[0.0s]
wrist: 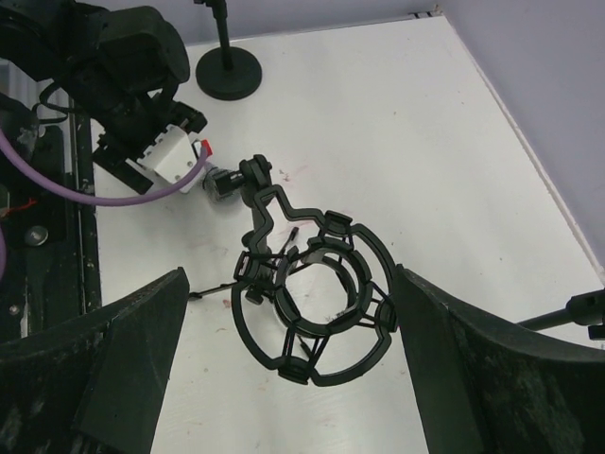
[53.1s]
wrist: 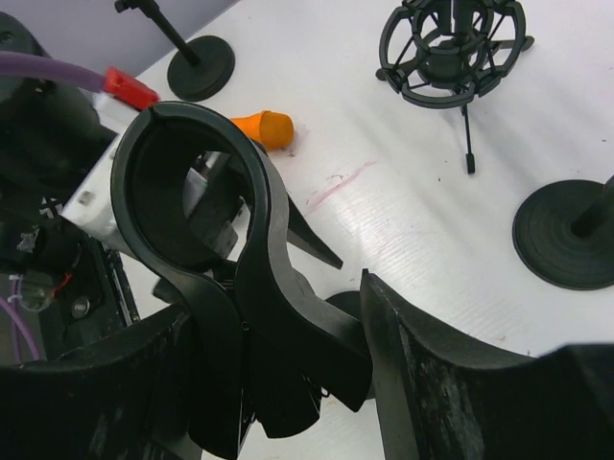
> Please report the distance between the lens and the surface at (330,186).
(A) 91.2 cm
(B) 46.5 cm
B
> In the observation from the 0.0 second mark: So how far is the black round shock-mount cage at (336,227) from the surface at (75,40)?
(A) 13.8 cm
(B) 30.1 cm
B
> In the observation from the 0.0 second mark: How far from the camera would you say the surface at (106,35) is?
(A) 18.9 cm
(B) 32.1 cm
B
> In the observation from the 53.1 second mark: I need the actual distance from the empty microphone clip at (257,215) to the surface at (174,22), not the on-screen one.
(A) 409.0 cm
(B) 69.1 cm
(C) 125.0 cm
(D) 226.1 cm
B
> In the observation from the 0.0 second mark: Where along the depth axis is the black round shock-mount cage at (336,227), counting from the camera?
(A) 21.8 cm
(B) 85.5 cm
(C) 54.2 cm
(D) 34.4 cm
A
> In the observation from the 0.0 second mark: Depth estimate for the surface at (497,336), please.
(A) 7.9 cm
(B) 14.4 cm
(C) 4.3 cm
A
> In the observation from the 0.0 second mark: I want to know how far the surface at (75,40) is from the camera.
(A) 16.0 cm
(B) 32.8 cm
B
